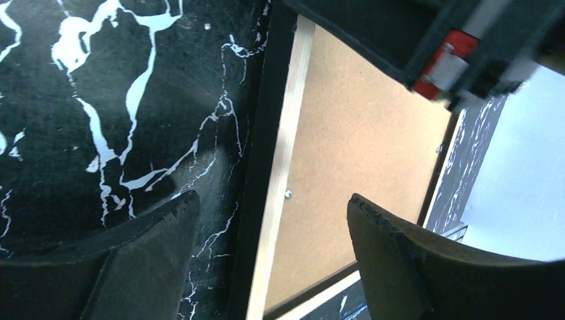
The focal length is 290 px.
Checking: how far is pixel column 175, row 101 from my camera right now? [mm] 141mm
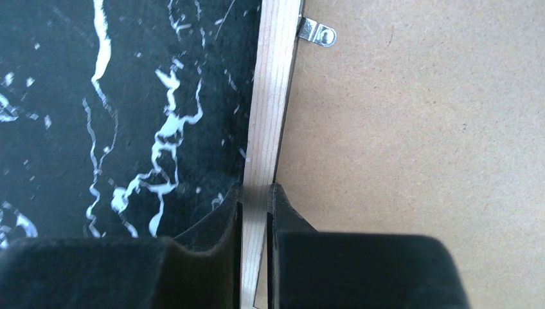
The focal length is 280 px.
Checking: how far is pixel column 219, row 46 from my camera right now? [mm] 138mm
